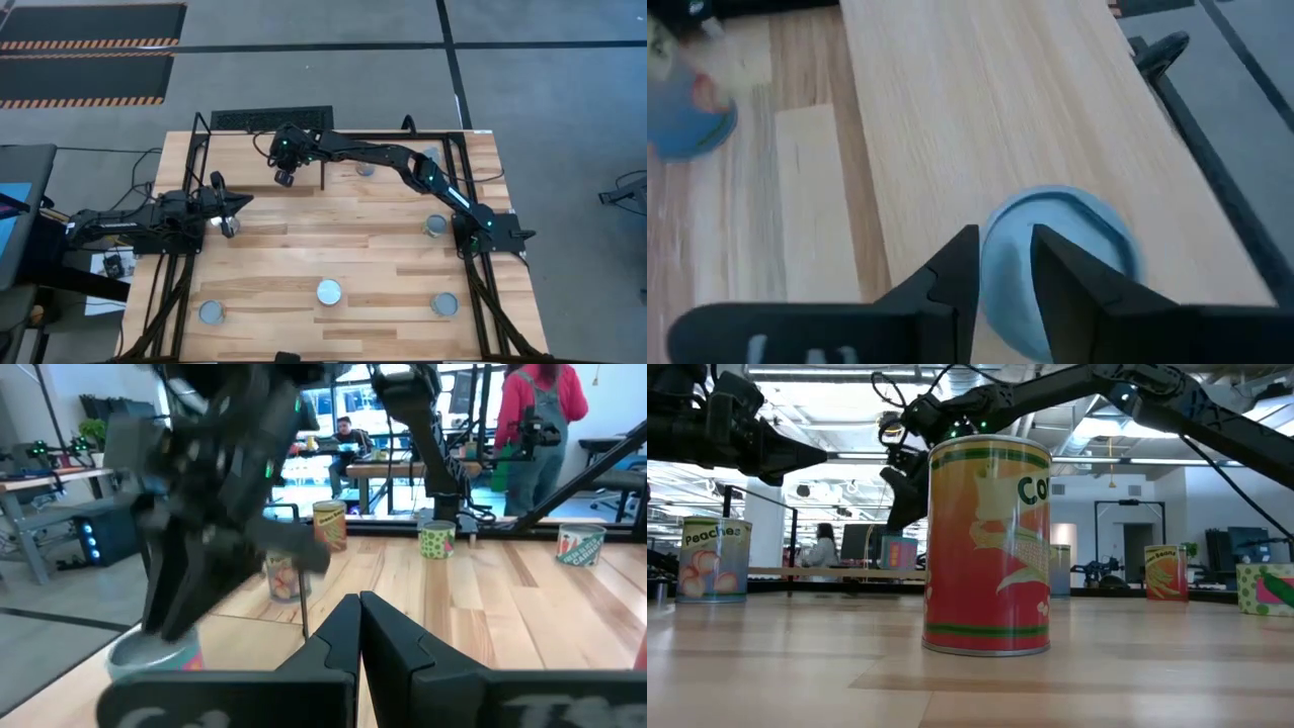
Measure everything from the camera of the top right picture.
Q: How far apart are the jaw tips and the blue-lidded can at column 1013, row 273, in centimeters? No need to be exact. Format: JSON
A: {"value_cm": 3}
